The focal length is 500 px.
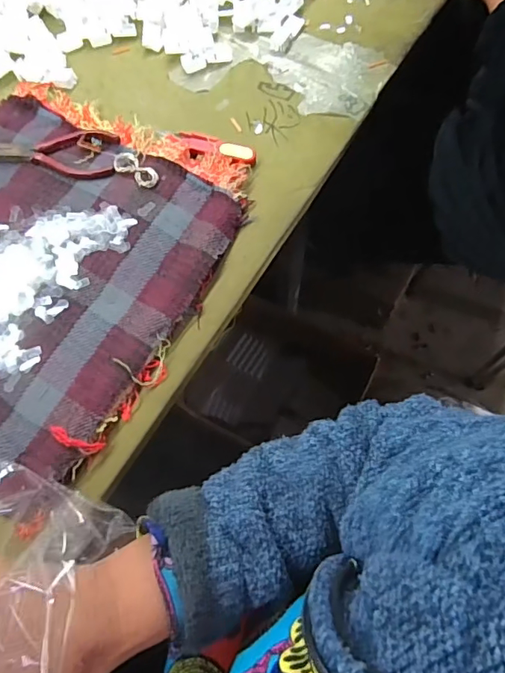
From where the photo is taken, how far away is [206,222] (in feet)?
1.468

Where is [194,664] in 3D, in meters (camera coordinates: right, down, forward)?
(-0.048, 0.270, 0.419)

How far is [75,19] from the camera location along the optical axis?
0.563 meters

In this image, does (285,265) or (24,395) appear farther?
(285,265)

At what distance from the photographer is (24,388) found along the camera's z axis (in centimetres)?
39.2

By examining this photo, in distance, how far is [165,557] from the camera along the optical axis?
29.1 centimetres

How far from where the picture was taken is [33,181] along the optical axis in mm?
464

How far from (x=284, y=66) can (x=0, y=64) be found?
1.037ft

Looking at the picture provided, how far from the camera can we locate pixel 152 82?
1.774 ft

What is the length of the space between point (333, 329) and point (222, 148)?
745 mm

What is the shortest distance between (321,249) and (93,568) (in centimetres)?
94.4

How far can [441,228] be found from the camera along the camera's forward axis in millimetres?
706

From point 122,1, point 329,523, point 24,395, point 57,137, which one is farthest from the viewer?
point 122,1

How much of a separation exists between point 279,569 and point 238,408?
80.8cm

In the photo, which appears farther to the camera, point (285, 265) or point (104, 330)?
point (285, 265)

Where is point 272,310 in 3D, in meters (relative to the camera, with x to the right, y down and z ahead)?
(0.046, -0.062, 1.166)

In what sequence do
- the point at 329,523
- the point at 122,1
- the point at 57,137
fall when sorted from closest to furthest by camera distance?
the point at 329,523, the point at 57,137, the point at 122,1

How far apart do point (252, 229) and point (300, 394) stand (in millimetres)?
729

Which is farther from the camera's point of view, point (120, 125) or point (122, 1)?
point (122, 1)

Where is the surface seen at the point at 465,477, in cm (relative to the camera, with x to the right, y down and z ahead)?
(9.6, 6.3, 22.9)

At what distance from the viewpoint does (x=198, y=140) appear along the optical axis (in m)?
0.484

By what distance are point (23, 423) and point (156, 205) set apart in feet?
0.716

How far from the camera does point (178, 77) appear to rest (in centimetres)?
54.2
